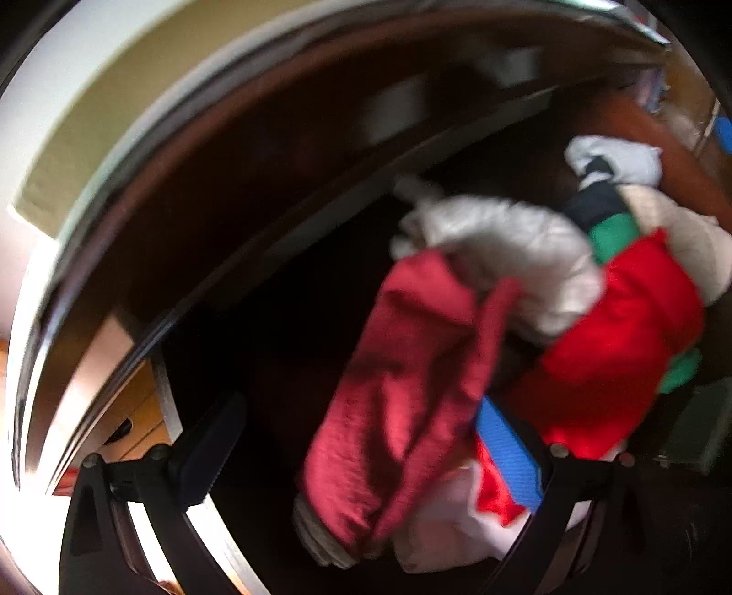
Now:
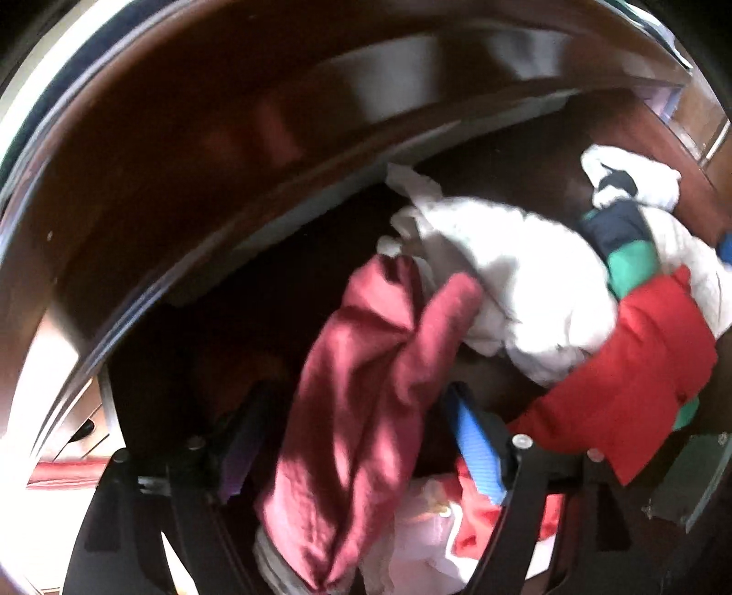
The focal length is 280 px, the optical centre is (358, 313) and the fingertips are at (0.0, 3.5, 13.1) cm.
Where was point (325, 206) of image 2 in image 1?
[342, 216]
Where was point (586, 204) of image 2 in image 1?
[573, 189]
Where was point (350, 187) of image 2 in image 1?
[364, 198]
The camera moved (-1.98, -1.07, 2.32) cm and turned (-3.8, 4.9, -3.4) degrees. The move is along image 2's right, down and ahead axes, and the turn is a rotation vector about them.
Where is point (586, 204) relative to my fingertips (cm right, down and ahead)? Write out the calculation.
Match in image 1: (573, 189)
Lens distortion: too large to triangulate
Depth ≈ 15.2 cm
Right of the camera ≈ 17.9 cm
Down from the camera ≈ -8.5 cm
Offset = (right, down, depth) - fingertips = (17.9, -8.5, 15.2) - (0.0, 3.5, 13.1) = (17.9, -12.0, 2.1) cm
Between the fingers? no
